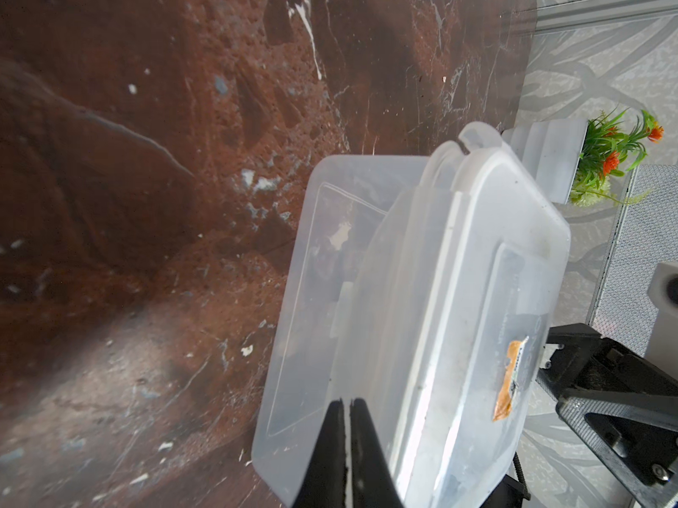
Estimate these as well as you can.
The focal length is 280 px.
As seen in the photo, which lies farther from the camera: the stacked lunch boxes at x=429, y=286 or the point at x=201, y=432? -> The point at x=201, y=432.
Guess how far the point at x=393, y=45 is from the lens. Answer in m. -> 0.175m.
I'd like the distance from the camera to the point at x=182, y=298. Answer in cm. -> 10.5cm.
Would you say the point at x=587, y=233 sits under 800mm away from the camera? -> Yes.
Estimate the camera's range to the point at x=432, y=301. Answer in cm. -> 8.8cm.
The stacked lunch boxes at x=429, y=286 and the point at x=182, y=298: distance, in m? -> 0.086m.
